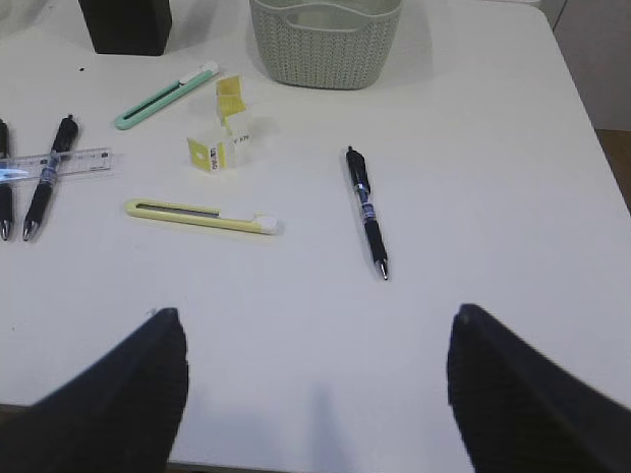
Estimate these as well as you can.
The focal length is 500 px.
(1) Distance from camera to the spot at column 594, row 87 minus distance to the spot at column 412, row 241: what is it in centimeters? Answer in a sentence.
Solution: The spot at column 594, row 87 sits deeper in the scene than the spot at column 412, row 241, by 85.3 centimetres.
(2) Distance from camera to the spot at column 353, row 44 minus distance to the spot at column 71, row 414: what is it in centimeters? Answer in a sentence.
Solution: The spot at column 353, row 44 sits deeper in the scene than the spot at column 71, row 414, by 39.7 centimetres.
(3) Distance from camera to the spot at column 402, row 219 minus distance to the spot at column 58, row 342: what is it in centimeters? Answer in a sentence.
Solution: The spot at column 402, row 219 sits deeper in the scene than the spot at column 58, row 342, by 7.6 centimetres.
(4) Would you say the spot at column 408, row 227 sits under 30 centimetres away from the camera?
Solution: nope
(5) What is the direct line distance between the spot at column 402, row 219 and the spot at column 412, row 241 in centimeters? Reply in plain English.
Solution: Straight-line distance, the spot at column 402, row 219 to the spot at column 412, row 241: 2.4 centimetres.
